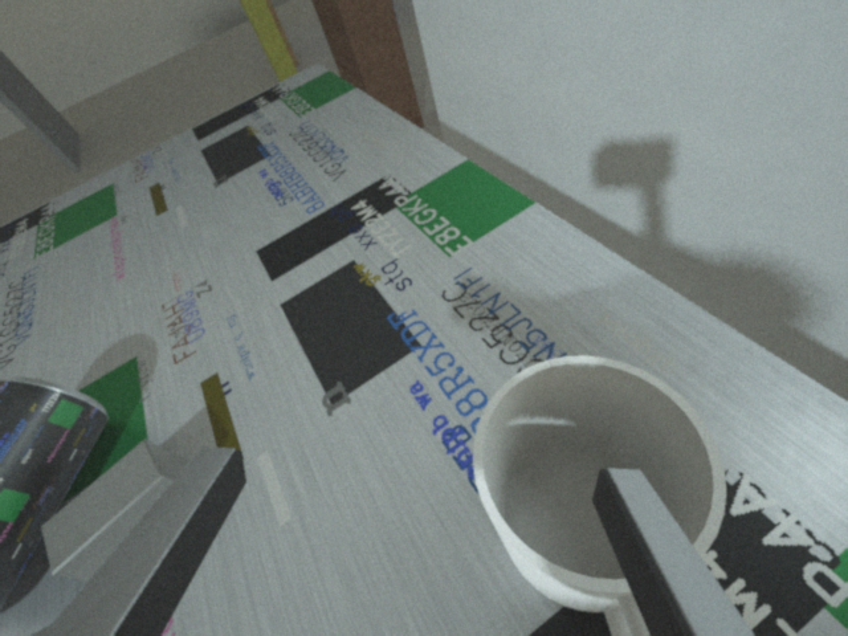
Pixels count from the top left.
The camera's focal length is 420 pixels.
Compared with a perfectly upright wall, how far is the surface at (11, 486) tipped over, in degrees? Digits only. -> 21
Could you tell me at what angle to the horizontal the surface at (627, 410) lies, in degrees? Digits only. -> 90
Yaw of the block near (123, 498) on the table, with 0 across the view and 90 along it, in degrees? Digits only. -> 45
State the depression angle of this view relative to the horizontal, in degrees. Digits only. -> 50
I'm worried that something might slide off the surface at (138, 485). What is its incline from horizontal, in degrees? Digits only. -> 1
